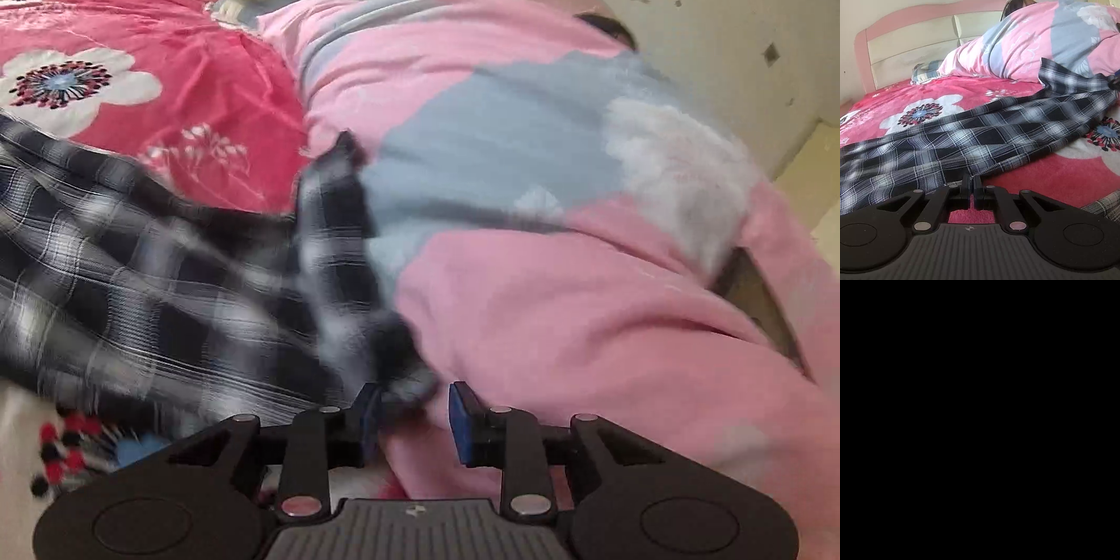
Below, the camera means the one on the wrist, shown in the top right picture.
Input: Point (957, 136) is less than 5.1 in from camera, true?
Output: no
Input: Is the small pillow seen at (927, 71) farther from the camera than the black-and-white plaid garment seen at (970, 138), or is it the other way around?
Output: the small pillow
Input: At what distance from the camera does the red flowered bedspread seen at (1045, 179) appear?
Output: 15.1 cm
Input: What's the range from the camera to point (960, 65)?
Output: 63.4 cm
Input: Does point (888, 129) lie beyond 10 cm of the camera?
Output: yes
